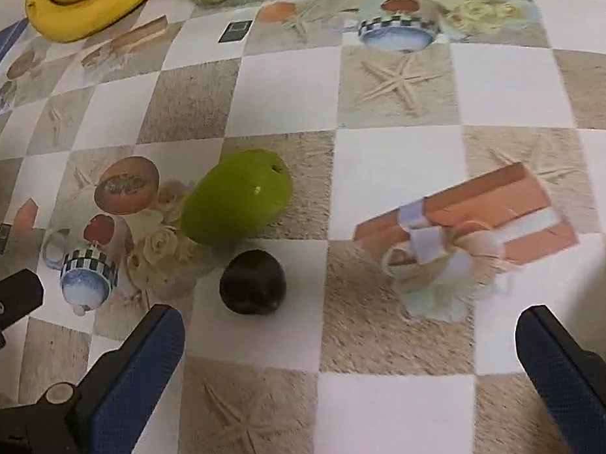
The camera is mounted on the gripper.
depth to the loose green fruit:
7 in
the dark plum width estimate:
1 in
